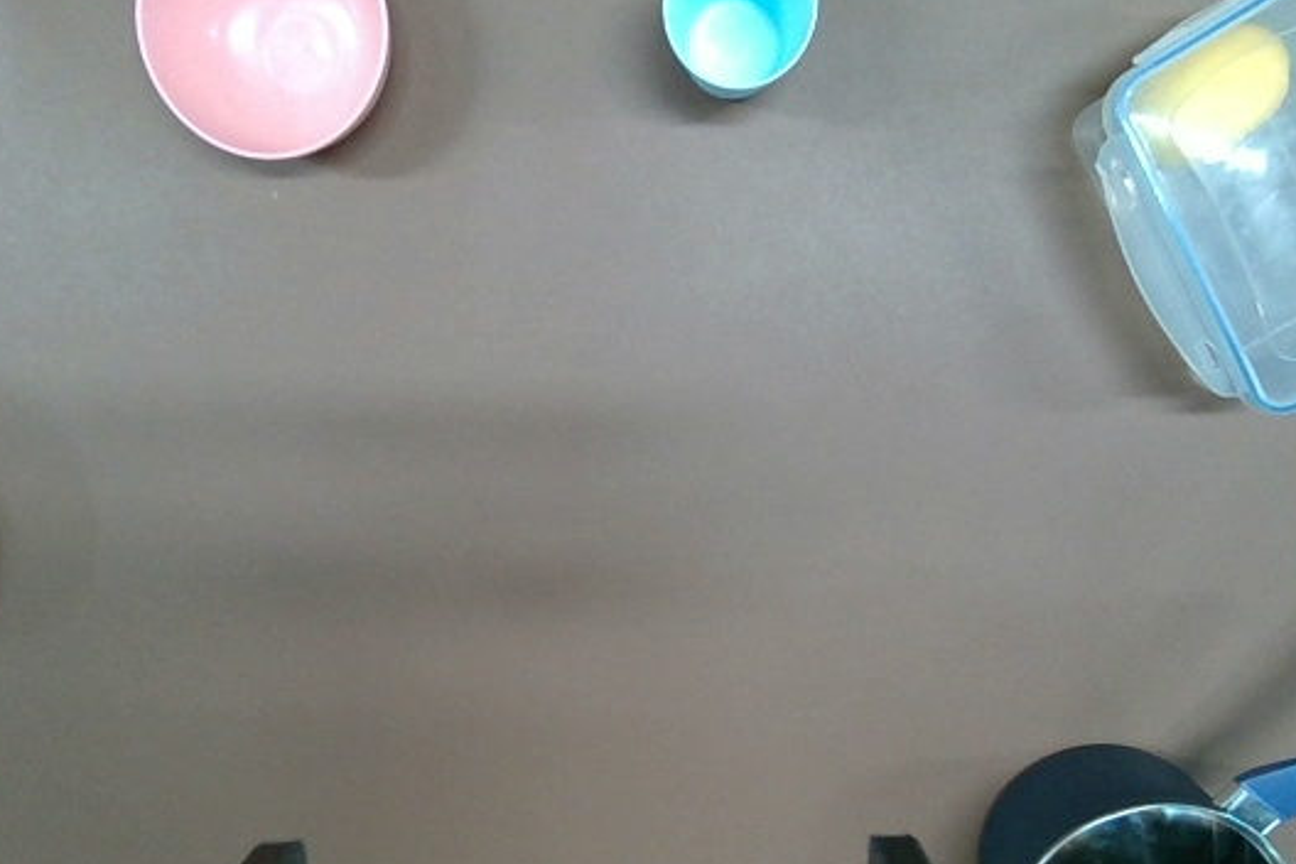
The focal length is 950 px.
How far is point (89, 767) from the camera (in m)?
0.654
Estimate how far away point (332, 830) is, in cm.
65.9
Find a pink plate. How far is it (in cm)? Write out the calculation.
Position in the image: (261, 3)
Edge pixels: (138, 35), (389, 35)
Span in pixels = 389 - 138 = 251 px
Physical span: about 13.2 cm
Depth = focal length * physical span / span in pixels = 950 * 13.2 / 251 = 50.0 cm
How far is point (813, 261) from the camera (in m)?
0.565
